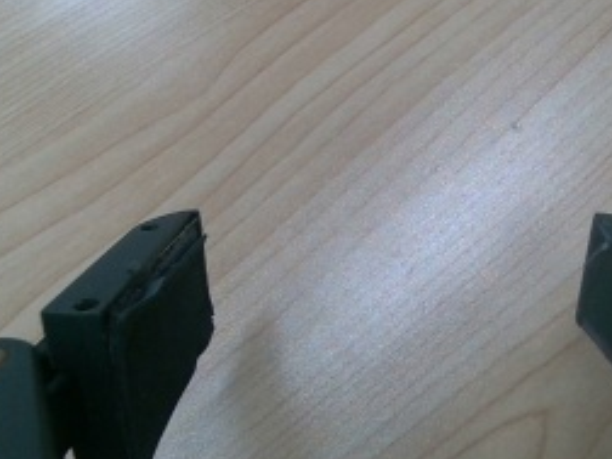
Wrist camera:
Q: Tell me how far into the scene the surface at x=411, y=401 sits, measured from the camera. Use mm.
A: 110
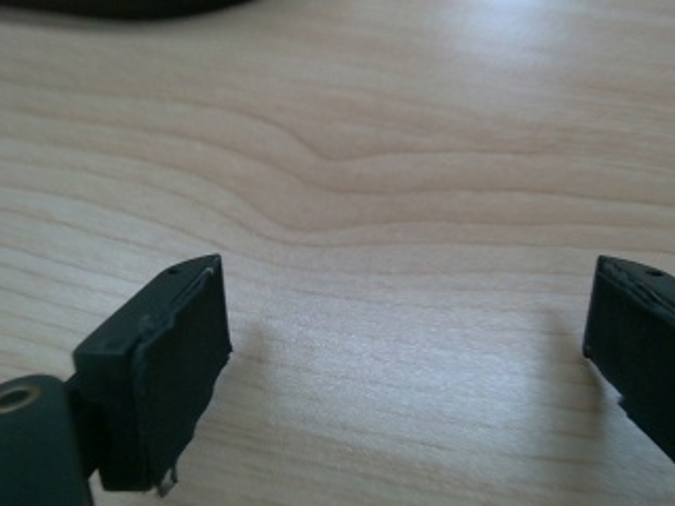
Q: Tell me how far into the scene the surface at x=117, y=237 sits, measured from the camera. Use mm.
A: 128
